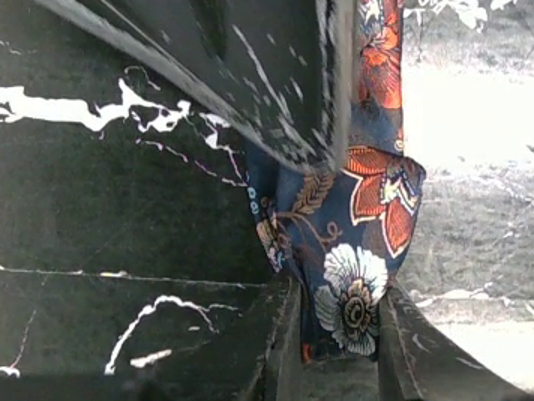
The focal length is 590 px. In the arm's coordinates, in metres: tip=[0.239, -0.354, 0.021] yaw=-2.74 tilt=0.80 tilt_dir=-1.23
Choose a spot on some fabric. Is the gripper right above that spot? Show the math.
Fabric: pixel (339, 229)
Where the gripper would land: (345, 288)
Error right in the picture ≈ -0.002 m
Error up in the picture ≈ 0.017 m
Picture right, in the arm's axes = (cos(yaw), sin(yaw)) = (cos(-2.74), sin(-2.74)) = (-0.920, -0.391)
Picture up, in the arm's axes = (-sin(yaw), cos(yaw)) = (0.391, -0.920)
Move = error right * picture right + error up * picture up = -0.002 * (-0.920, -0.391) + 0.017 * (0.391, -0.920) = (0.008, -0.015) m
Goal = tip + move = (0.239, -0.354) + (0.008, -0.015) = (0.247, -0.369) m
Distance to move = sqrt(0.008^2 + (-0.015)^2) = 0.017 m
Lined up (within 0.02 m)? 0.017 < 0.02, so yes
